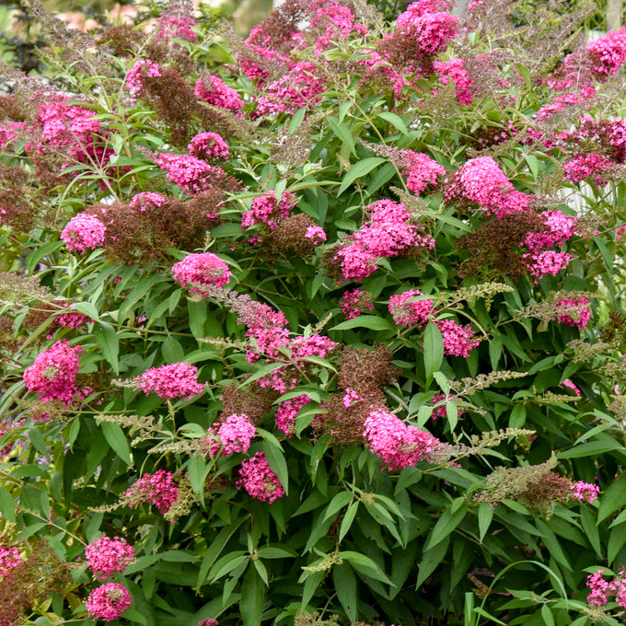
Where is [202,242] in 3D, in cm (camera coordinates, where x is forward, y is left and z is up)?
(271, 29, 18)

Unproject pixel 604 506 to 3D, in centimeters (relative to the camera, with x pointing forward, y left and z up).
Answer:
(264, -74, -49)

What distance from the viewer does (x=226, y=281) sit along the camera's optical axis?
2.48 meters

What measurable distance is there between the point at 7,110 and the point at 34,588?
61.6 inches

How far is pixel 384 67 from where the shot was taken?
9.19 ft

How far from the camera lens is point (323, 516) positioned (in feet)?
8.15

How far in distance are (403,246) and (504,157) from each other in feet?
1.75

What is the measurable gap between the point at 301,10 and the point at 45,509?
1723 millimetres

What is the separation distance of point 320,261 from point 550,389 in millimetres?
715

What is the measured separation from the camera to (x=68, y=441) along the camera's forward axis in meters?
2.77

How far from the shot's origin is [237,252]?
9.27 ft

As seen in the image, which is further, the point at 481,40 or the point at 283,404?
the point at 481,40

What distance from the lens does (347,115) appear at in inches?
113

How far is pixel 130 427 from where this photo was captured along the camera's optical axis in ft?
8.76

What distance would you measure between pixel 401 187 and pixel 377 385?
27.4 inches

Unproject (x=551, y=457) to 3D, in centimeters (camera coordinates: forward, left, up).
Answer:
(239, -55, -33)

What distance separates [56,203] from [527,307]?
1.37 meters

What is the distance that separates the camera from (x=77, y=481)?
124 inches

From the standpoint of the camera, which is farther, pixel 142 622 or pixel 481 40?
pixel 481 40

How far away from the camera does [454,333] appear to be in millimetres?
2552
